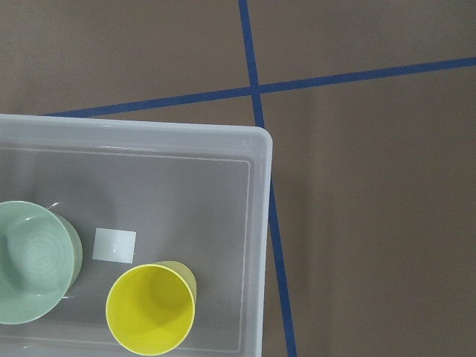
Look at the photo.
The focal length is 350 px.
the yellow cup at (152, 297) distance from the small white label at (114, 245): 7.2 cm
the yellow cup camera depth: 37.3 cm
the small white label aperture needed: 4.5 cm
